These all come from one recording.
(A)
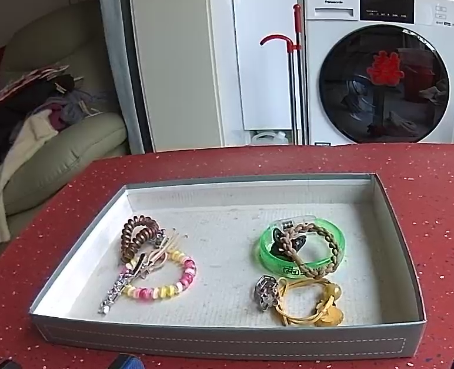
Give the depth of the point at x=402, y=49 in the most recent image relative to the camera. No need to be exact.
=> It's roughly 115cm from the lens.
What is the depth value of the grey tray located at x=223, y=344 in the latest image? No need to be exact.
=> It's about 21cm away.
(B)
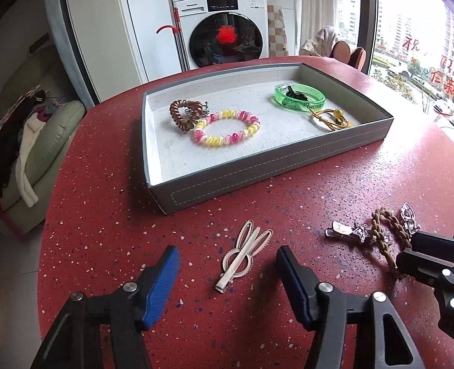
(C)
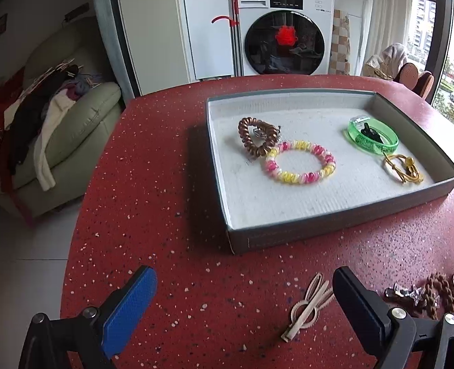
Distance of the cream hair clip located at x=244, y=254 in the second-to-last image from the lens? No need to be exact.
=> Its depth is about 12cm.
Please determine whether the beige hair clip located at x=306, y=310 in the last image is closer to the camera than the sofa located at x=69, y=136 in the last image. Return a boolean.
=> true
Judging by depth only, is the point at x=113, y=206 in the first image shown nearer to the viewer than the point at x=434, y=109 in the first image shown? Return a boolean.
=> true
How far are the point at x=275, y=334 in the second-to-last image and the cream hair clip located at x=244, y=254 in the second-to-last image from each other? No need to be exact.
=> Close to 6cm.
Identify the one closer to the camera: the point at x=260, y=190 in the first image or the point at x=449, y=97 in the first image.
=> Should be the point at x=260, y=190 in the first image.
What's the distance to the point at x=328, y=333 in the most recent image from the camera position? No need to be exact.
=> That's 10cm.
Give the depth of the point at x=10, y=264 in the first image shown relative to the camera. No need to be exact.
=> Close to 39cm.
